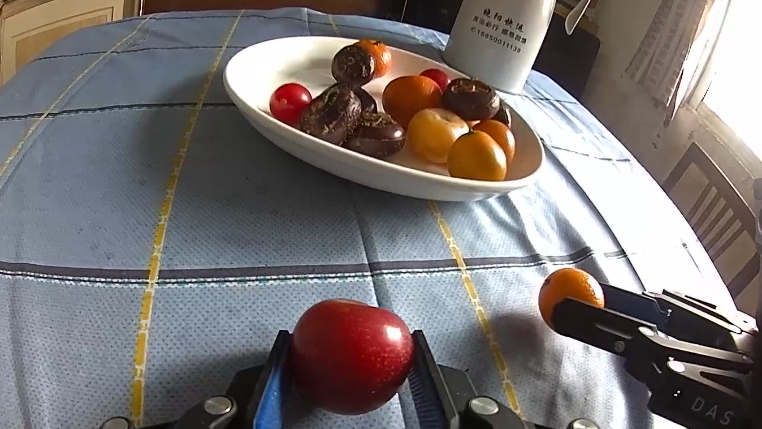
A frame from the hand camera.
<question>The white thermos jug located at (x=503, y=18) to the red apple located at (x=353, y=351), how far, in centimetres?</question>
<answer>about 49.5 cm</answer>
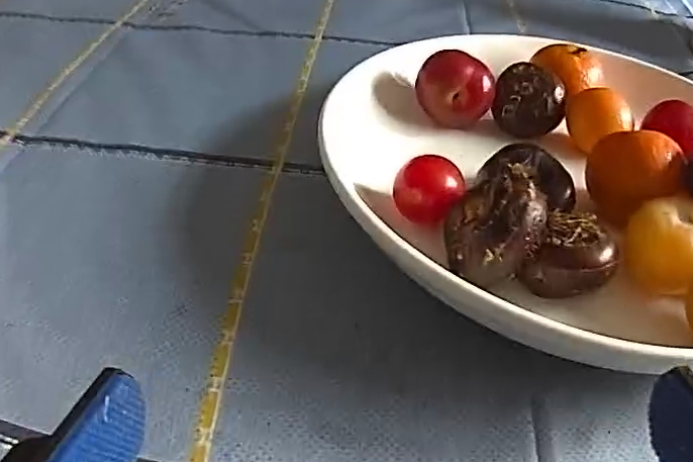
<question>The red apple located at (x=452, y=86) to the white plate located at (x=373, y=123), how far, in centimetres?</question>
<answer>about 4.5 cm</answer>
